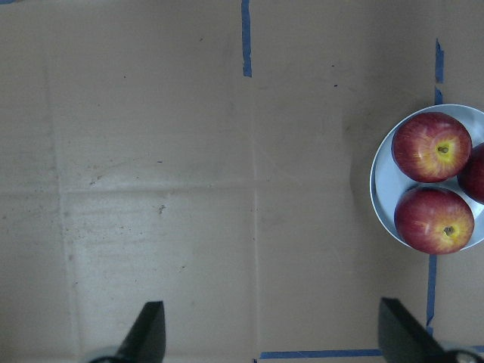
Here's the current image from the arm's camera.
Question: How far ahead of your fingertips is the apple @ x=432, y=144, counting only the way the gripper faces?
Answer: Something like 0.222 metres.

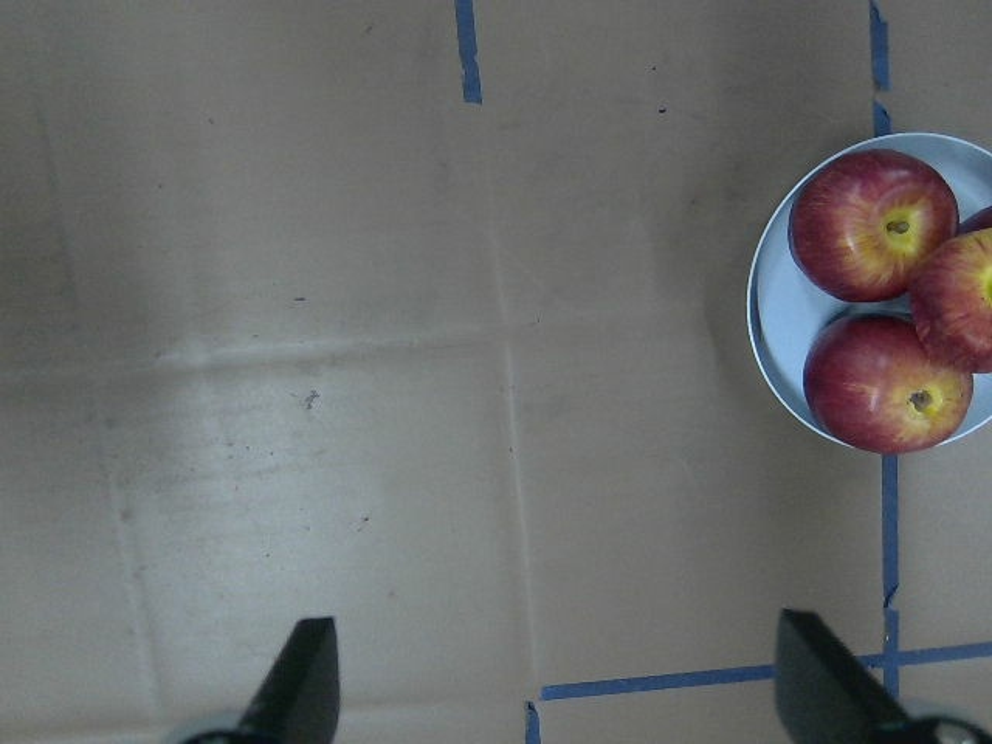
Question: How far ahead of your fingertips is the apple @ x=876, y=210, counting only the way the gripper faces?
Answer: Something like 0.211 metres.

